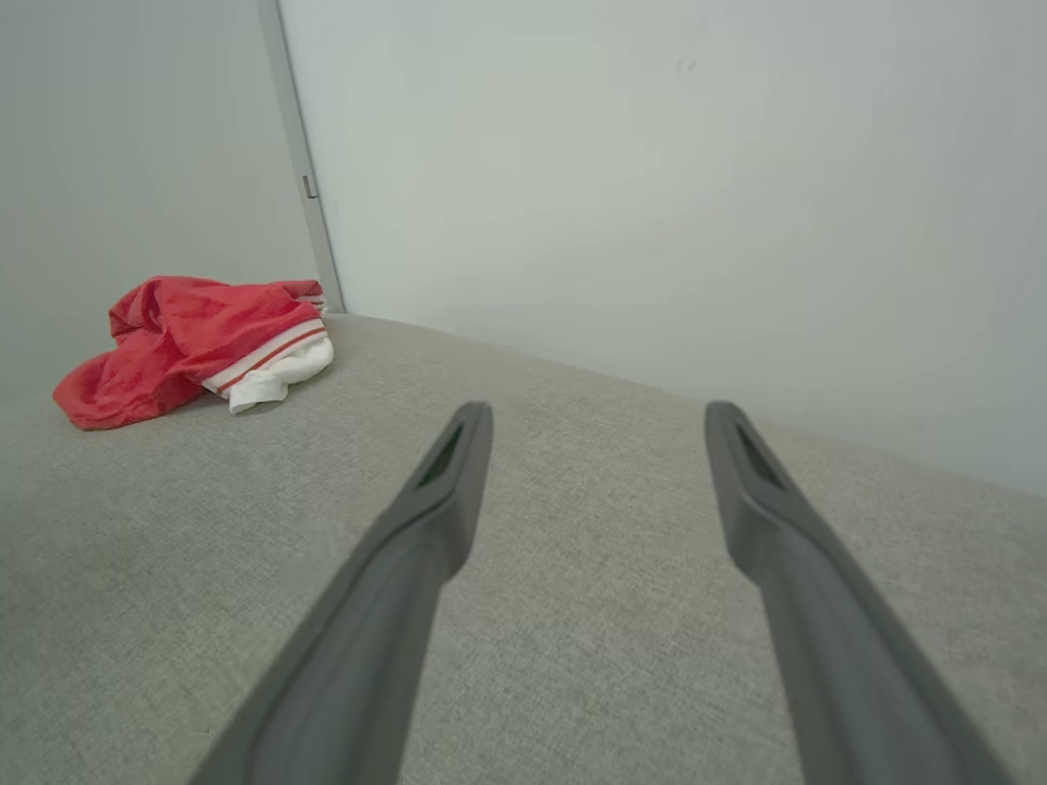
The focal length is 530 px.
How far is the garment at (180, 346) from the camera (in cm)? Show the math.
Physical size ≈ 18.7 cm
Edges: (96, 357), (324, 329)
Apparent size = √((324 − 96)² + (357 − 329)²) = 230 px
Depth = focal length × physical size / apparent size = 530 × 18.7 / 230 = 43.1 cm
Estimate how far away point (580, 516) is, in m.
0.276
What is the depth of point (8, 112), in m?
0.566
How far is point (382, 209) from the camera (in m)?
0.820
